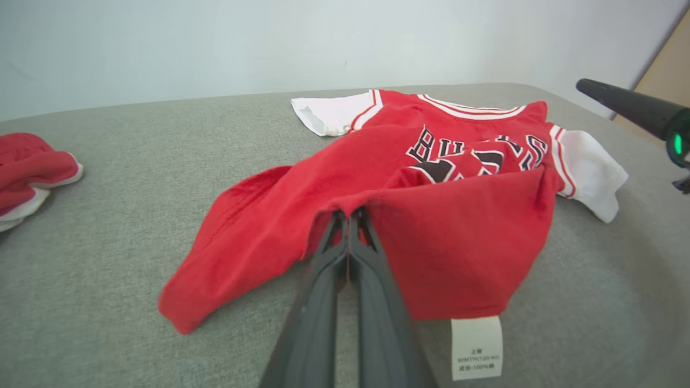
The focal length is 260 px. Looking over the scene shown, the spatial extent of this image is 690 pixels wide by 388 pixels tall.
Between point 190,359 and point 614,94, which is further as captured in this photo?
point 614,94

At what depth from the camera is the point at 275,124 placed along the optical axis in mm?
311

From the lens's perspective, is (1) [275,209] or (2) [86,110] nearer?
(1) [275,209]

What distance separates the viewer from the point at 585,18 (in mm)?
697

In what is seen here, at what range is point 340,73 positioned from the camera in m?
0.586

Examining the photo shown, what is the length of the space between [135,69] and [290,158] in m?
0.420

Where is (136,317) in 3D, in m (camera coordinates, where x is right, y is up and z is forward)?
(-0.121, -0.066, 0.146)

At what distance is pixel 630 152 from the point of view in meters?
0.377

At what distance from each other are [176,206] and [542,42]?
3.190ft

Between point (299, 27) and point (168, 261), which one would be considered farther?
point (299, 27)

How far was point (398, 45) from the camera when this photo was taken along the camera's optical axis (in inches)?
23.29

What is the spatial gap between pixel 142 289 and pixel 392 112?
11.26 inches

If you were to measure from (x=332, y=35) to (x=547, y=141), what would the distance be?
1.502 feet

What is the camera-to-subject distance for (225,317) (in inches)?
6.05

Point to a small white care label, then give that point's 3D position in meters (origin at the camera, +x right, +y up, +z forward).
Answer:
(476, 347), at (0.076, -0.081, 0.144)

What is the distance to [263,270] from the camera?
15.6cm

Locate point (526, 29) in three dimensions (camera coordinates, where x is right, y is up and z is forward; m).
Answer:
(0.491, 0.471, 0.664)

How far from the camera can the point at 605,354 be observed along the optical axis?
0.169 metres
